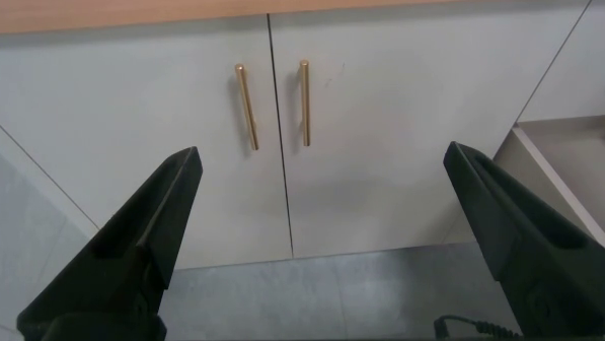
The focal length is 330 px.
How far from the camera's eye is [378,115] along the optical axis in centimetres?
52.1

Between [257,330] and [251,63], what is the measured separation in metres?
0.76

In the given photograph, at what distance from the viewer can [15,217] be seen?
0.52 meters

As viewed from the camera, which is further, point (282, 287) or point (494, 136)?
point (282, 287)

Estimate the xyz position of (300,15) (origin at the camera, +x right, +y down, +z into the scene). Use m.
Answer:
(-0.002, -0.183, 0.384)

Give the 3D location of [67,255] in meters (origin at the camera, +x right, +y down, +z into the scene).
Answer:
(-0.473, 0.170, 0.643)

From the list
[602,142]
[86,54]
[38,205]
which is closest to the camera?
[86,54]

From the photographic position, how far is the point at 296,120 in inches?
20.10

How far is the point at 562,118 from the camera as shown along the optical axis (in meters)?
0.58

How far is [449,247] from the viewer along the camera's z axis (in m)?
1.04

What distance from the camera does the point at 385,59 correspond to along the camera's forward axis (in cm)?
44.2

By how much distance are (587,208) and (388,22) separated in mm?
628

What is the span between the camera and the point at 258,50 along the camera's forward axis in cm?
41.1

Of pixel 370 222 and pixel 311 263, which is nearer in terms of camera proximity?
pixel 370 222

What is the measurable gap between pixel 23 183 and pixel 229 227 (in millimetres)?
380

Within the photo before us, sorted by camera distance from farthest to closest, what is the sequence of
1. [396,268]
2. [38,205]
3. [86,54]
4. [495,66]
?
[396,268] > [38,205] > [495,66] > [86,54]

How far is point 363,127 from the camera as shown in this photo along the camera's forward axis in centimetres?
53.8

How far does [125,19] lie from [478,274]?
1.08m

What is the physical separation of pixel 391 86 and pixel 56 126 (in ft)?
1.62

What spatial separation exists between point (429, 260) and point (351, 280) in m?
0.26

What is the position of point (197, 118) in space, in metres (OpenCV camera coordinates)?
(-0.157, -0.078, 0.484)

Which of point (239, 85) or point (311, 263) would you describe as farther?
point (311, 263)

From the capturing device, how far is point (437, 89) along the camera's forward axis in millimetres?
493
